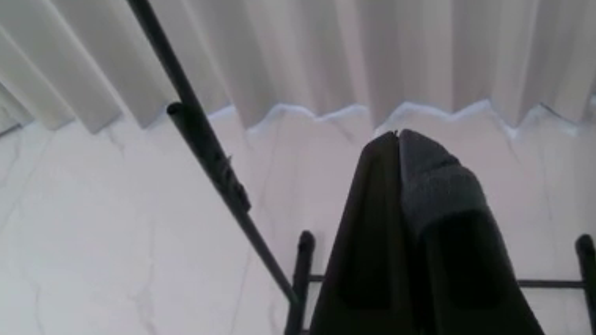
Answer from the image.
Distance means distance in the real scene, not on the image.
the spot at (305, 131) ↔ the spot at (228, 254) distance - 46 centimeters
distance camera to the spot at (250, 7) - 140 centimeters
the spot at (228, 254) depth estimate - 143 centimeters
the spot at (143, 288) depth (from camera) - 142 centimeters
the spot at (305, 131) distance to camera - 164 centimeters
the spot at (305, 219) depth estimate - 144 centimeters
